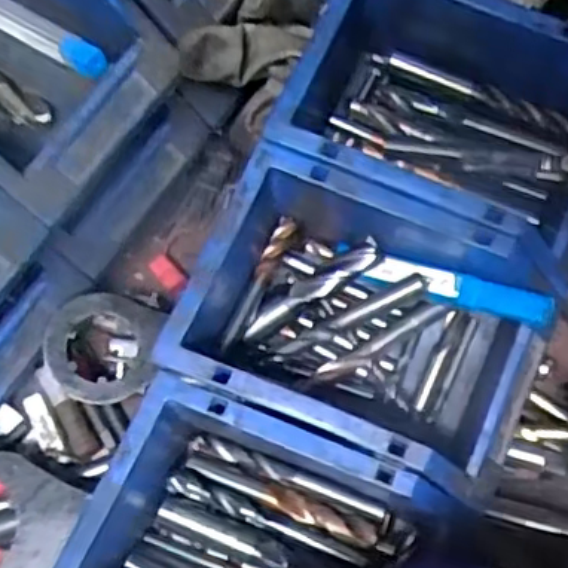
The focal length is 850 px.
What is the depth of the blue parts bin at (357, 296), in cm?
37.9
